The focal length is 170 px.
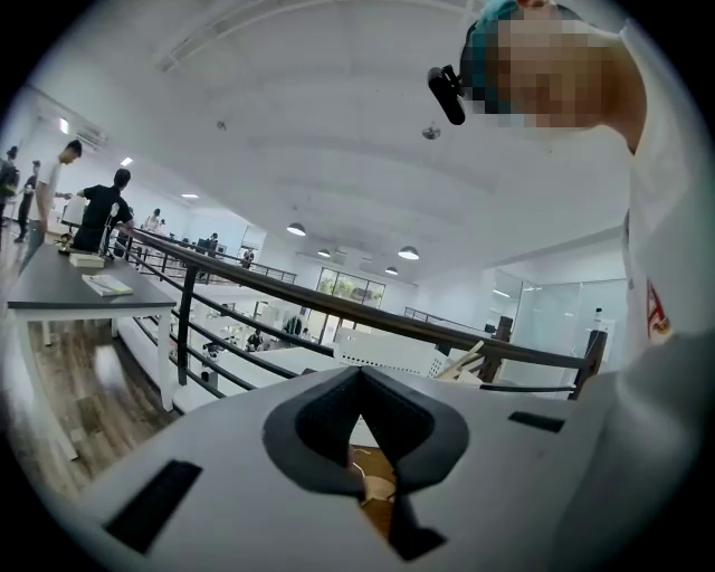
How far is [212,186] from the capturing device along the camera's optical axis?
112.40 inches

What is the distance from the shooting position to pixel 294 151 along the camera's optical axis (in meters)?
2.996

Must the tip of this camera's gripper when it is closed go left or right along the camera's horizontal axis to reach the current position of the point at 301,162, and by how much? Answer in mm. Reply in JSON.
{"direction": "left", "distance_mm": 1313}

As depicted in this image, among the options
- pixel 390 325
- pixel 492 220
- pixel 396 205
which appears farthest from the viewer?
pixel 396 205

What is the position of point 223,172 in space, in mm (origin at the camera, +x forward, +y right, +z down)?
(2856, -3068, -2622)

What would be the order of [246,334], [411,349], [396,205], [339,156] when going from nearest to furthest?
[411,349]
[339,156]
[396,205]
[246,334]

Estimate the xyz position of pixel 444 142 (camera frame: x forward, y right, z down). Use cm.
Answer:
(202.1, 138.3, -228.1)

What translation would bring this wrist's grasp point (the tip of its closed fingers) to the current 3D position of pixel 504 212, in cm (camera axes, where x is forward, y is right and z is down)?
(212.9, 254.7, -132.2)

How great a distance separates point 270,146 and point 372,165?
91.00 inches

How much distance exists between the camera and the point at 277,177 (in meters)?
3.912

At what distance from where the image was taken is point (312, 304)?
0.690 meters

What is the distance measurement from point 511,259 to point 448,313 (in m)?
2.305

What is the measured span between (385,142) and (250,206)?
157.21 inches

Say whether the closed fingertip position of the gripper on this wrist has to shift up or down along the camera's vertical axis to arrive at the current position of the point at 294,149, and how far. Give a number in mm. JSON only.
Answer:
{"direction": "up", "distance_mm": 3010}

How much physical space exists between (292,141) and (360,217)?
3.005m

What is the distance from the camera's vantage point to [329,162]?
321.7cm

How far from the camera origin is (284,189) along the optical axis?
14.475 ft

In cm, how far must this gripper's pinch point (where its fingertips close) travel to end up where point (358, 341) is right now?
44.7

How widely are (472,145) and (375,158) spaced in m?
1.751

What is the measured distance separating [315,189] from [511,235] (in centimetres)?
462.0

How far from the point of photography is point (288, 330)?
7981 millimetres

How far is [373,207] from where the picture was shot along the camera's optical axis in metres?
4.524

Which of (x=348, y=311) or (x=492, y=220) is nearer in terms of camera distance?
(x=348, y=311)

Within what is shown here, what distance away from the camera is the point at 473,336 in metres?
0.655

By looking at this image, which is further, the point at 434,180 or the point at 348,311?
the point at 434,180

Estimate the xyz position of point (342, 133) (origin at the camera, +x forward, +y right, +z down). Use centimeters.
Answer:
(240.0, -25.8, -272.2)

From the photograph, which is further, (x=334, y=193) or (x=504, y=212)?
(x=334, y=193)
